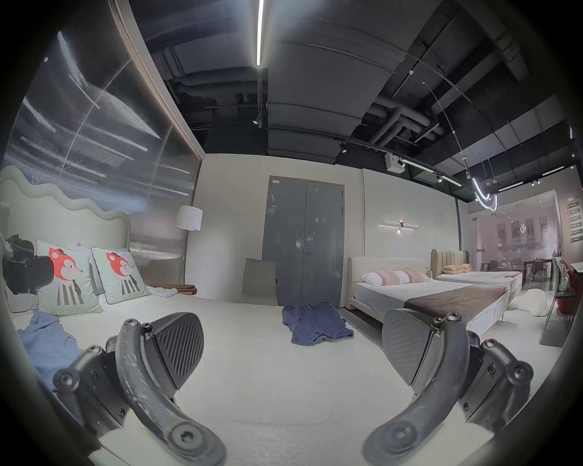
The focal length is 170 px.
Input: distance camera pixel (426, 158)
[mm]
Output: 2953 mm
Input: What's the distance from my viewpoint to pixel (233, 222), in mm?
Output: 2885 mm
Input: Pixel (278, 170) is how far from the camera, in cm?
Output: 310.9 cm
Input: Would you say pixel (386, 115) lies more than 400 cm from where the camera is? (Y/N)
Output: N
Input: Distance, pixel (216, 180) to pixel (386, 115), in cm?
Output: 346.8 cm
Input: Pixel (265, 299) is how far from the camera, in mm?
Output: 1724 mm
